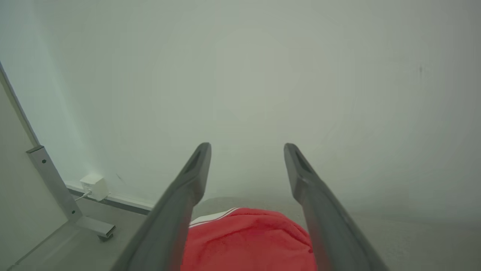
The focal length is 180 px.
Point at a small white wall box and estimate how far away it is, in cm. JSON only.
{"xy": [92, 181], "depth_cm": 71.3}
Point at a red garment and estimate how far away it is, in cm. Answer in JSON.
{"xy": [253, 240], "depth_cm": 25.3}
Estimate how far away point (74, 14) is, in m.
0.49
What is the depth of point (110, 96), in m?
0.56
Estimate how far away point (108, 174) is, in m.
0.71
